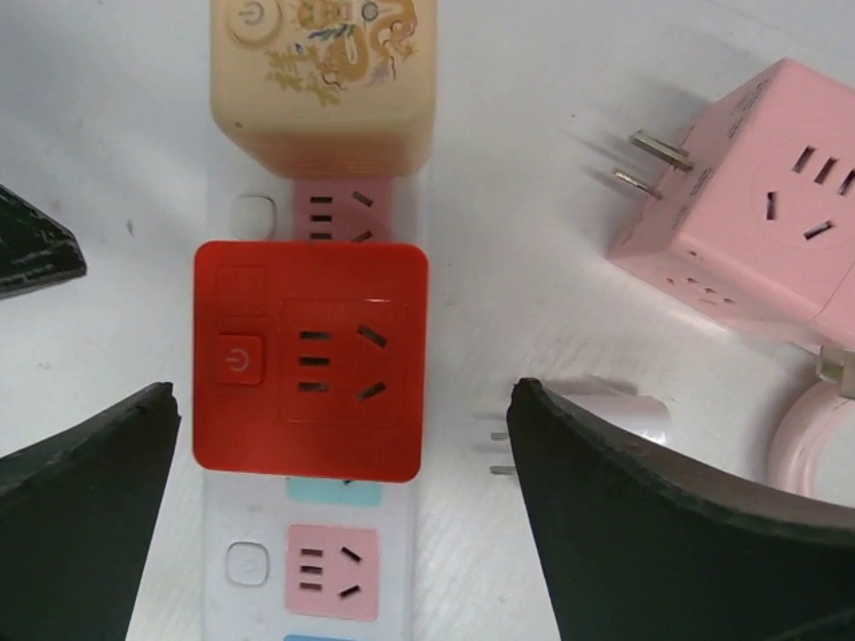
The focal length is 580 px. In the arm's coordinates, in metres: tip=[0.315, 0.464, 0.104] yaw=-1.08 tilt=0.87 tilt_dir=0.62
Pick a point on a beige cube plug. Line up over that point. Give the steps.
Beige cube plug: pixel (323, 63)
Going straight down, the gripper lands at: (342, 386)
Gap right in the image ≈ -0.002 m
Gap up in the image ≈ 0.078 m
Image right, in the arm's axes = (cos(yaw), sin(yaw)) = (cos(-1.08), sin(-1.08)) = (0.471, -0.882)
Image up, in the arm's axes = (-sin(yaw), cos(yaw)) = (0.882, 0.471)
Move = gap right * image right + gap up * image up = -0.002 * (0.471, -0.882) + 0.078 * (0.882, 0.471) = (0.068, 0.039) m
Goal = tip + move = (0.315, 0.464) + (0.068, 0.039) = (0.383, 0.503) m
Length of the move = sqrt(0.068^2 + 0.039^2) = 0.078 m
Already lined up (within 0.02 m)? 0.078 >= 0.02, so no
